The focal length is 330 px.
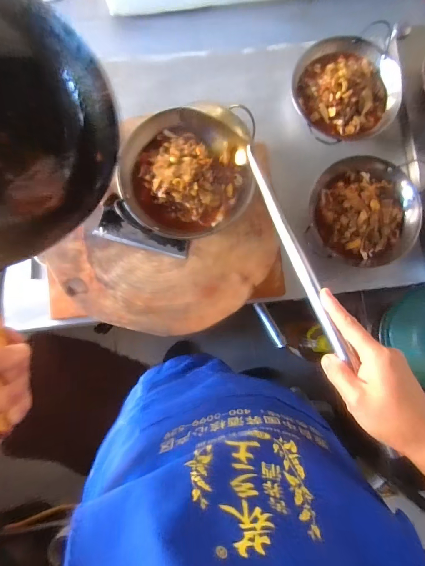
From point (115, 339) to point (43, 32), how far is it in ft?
3.595

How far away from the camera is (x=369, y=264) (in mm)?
702

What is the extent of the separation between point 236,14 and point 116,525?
1936 millimetres

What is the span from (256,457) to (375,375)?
143mm

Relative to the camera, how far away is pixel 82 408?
50.06 inches

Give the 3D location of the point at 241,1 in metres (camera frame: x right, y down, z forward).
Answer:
(0.126, -1.221, 1.436)

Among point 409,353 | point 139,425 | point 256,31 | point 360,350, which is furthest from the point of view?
point 256,31

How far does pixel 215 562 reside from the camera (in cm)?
19.5

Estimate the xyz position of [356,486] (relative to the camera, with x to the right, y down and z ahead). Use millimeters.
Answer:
(133, 188, 302)

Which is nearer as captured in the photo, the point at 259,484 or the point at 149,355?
the point at 259,484

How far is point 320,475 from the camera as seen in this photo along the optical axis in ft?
0.990

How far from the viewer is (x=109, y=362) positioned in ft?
4.414

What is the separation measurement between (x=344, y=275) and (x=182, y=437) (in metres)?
0.498

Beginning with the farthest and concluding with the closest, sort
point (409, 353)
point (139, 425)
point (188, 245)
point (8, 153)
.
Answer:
1. point (409, 353)
2. point (188, 245)
3. point (8, 153)
4. point (139, 425)

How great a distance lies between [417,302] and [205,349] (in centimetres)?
86.2

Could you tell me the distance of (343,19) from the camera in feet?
5.056

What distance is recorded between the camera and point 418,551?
23.9 cm

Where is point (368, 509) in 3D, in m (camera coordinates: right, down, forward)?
(0.131, 0.190, 0.275)

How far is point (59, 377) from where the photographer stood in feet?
4.089

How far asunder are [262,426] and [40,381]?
1.119 meters

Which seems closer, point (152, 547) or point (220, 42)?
point (152, 547)

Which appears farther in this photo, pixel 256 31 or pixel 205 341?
pixel 256 31

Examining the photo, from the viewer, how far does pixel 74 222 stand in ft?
1.417
